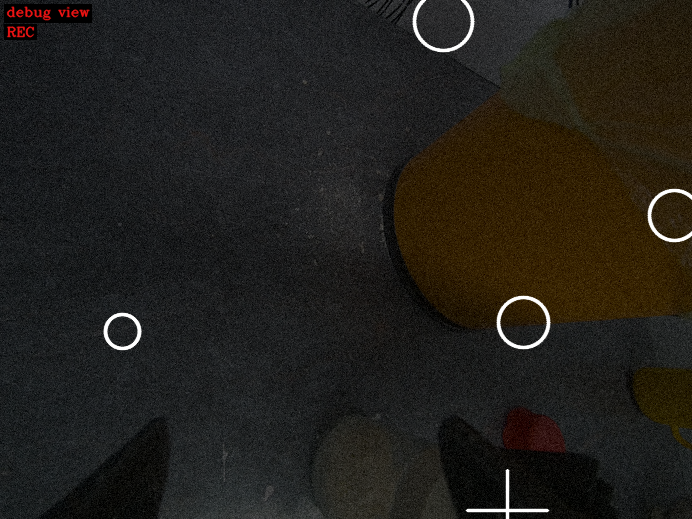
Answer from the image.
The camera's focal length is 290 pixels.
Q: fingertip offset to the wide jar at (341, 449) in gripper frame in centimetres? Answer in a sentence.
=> The wide jar at (341, 449) is 2.9 cm to the right, 13.9 cm down and 8.0 cm forward.
